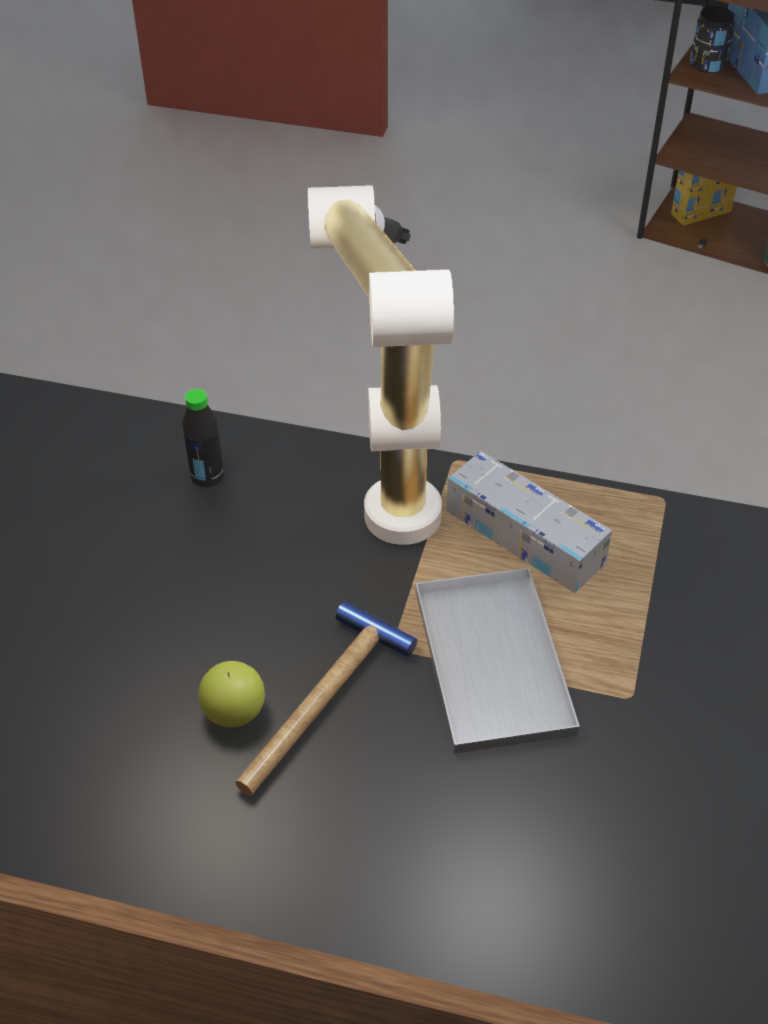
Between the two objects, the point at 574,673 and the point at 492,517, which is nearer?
the point at 574,673

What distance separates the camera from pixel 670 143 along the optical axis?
11.281 ft

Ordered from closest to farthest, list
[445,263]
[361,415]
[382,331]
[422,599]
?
[382,331]
[422,599]
[361,415]
[445,263]

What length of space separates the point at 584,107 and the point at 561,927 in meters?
3.053

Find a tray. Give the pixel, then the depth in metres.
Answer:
(494,661), 1.714 metres

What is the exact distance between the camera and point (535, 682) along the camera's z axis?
1692 mm

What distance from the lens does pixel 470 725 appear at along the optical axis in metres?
1.648

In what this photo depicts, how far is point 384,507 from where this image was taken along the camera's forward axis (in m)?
1.848

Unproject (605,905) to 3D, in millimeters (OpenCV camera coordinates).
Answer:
(247, 439, 1490)

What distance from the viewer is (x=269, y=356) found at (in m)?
3.228

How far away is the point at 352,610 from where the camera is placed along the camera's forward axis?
174.2cm

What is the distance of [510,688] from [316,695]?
9.66 inches

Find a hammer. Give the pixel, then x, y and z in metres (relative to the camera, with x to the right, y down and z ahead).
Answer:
(326,689), at (-0.071, 0.220, 1.660)

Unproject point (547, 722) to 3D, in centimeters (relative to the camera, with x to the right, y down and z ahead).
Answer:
(20.2, 26.0, 165.1)

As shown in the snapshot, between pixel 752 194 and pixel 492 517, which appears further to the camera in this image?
pixel 752 194

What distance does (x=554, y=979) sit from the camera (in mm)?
1433

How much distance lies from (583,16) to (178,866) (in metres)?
3.616

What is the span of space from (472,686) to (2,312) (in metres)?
2.100

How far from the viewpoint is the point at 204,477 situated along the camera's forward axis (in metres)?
1.917
